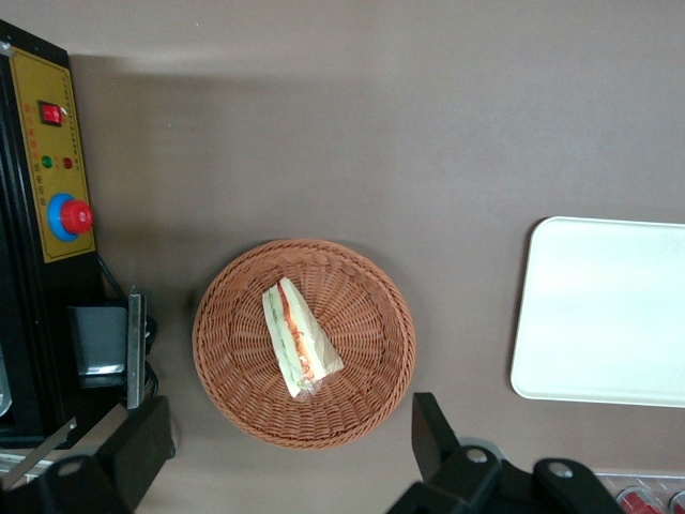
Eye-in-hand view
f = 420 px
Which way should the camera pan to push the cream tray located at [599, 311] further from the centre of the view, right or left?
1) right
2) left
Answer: 2
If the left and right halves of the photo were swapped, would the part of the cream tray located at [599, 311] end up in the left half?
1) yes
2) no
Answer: 1
